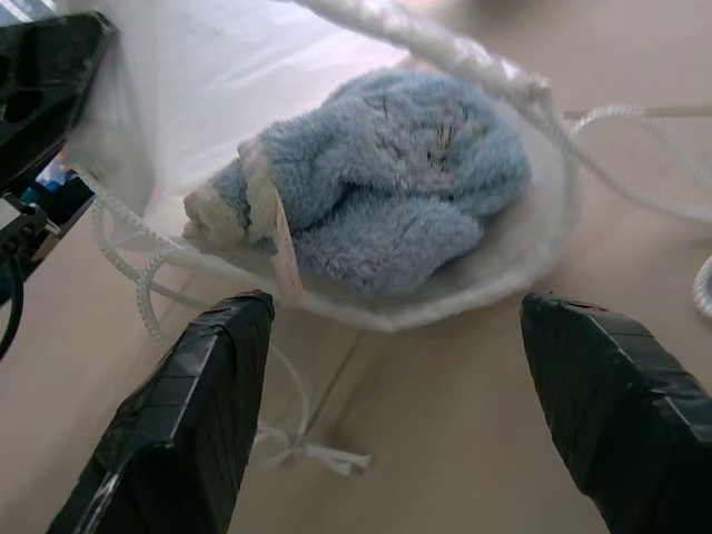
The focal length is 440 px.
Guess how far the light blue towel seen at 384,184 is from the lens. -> approximately 5.3 in
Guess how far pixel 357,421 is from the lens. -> approximately 6.3 in
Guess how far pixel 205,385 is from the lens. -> approximately 2.4 in
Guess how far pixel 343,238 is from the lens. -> approximately 5.4 in
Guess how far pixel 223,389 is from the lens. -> approximately 2.6 in
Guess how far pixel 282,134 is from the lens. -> approximately 5.3 in
